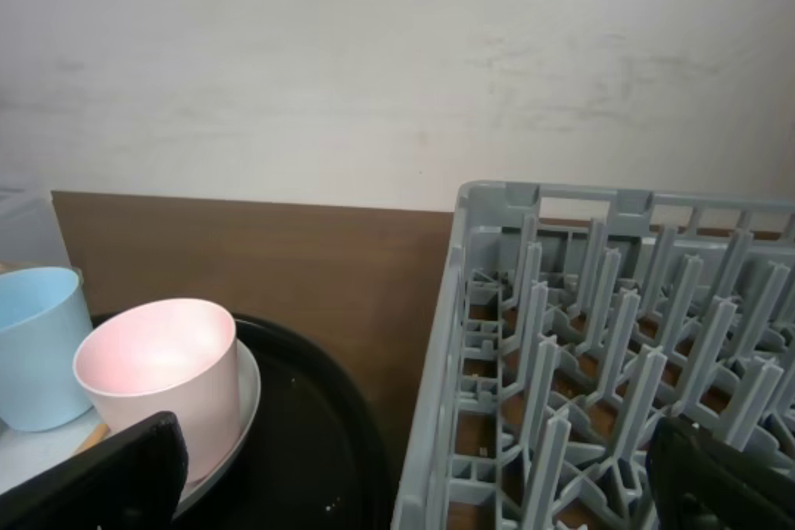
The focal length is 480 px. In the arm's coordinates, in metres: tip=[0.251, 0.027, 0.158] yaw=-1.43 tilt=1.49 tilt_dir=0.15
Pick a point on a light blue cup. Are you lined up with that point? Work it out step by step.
Light blue cup: at (36, 331)
Where the gripper would land, going straight down: below the image
Offset right in the image: about -0.206 m
Offset up in the image: about 0.140 m
Image right, in the arm's axes = (cos(yaw), sin(yaw)) = (cos(-1.43), sin(-1.43)) = (0.140, -0.990)
Image up, in the arm's axes = (-sin(yaw), cos(yaw)) = (0.990, 0.140)
Move = offset right * image right + offset up * image up = -0.206 * (0.140, -0.990) + 0.140 * (0.990, 0.140) = (0.110, 0.224) m
Goal = tip + move = (0.251, 0.027) + (0.110, 0.224) = (0.361, 0.251) m
Length of the move = sqrt(0.110^2 + 0.224^2) = 0.250 m
Lined up (within 0.02 m)? 0.250 >= 0.02, so no
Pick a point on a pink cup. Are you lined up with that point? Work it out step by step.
Pink cup: at (156, 358)
Where the gripper would land, going straight down: below the image
Offset right in the image: about -0.148 m
Offset up in the image: about 0.147 m
Image right, in the arm's axes = (cos(yaw), sin(yaw)) = (cos(-1.43), sin(-1.43)) = (0.140, -0.990)
Image up, in the arm's axes = (-sin(yaw), cos(yaw)) = (0.990, 0.140)
Move = offset right * image right + offset up * image up = -0.148 * (0.140, -0.990) + 0.147 * (0.990, 0.140) = (0.125, 0.167) m
Goal = tip + move = (0.251, 0.027) + (0.125, 0.167) = (0.376, 0.194) m
Length of the move = sqrt(0.125^2 + 0.167^2) = 0.209 m
Lined up (within 0.02 m)? 0.209 >= 0.02, so no
